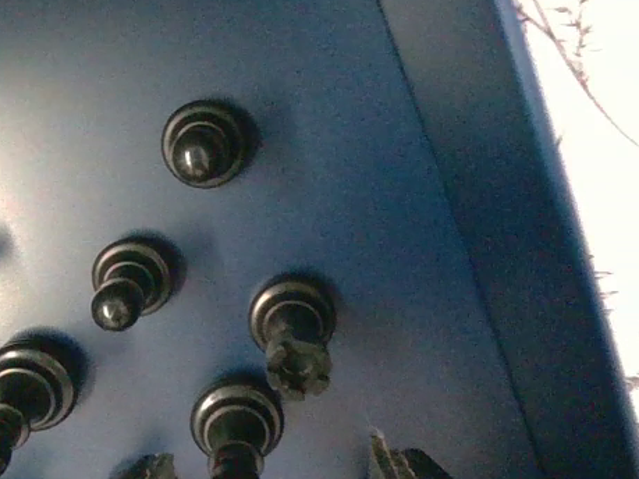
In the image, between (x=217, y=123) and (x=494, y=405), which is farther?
(x=494, y=405)

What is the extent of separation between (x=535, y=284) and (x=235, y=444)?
58 mm

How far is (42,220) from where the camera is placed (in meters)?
0.112

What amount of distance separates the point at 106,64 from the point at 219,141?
0.097 ft

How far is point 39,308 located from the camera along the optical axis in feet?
0.382

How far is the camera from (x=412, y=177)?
0.119 metres

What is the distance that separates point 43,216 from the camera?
0.369 feet

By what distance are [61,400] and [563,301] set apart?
0.094 metres

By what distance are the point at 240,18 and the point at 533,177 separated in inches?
2.56

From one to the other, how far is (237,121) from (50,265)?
0.153 feet

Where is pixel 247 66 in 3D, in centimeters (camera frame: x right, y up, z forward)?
(-1.4, 3.2, 11.0)

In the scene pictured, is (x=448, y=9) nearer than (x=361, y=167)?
Yes

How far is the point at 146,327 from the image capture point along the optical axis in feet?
0.394

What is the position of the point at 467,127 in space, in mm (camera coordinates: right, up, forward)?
(20, 16, 86)

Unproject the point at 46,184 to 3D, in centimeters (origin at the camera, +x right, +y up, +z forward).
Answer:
(-5.2, 1.1, 11.1)

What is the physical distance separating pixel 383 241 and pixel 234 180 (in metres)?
0.032

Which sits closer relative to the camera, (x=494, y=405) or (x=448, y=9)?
(x=448, y=9)

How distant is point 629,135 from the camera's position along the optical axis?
125 mm

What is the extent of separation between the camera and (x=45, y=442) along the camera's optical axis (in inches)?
4.86

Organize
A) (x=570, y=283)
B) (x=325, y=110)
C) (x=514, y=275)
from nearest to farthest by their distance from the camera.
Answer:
(x=570, y=283) < (x=514, y=275) < (x=325, y=110)

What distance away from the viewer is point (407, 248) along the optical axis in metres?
0.122

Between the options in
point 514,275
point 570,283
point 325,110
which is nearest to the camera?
point 570,283

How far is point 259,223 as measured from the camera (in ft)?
0.385
